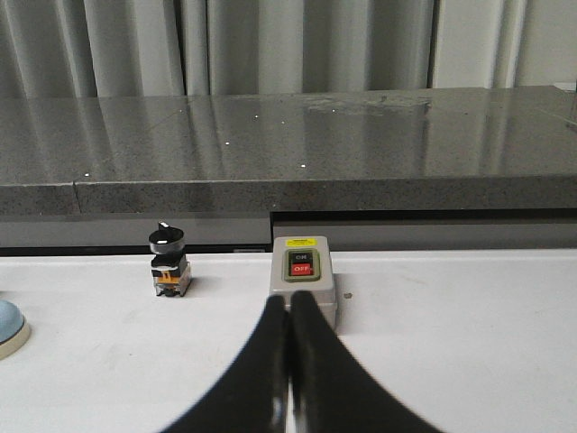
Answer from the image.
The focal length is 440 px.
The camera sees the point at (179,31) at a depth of 1.05 m.
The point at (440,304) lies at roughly 0.44 m from the camera.
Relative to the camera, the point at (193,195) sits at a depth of 0.51 m.
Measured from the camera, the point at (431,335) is 0.40 m away.
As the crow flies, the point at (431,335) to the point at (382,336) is 0.04 m.
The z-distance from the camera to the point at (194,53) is 1.05 m.
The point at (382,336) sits 0.40 m from the camera.
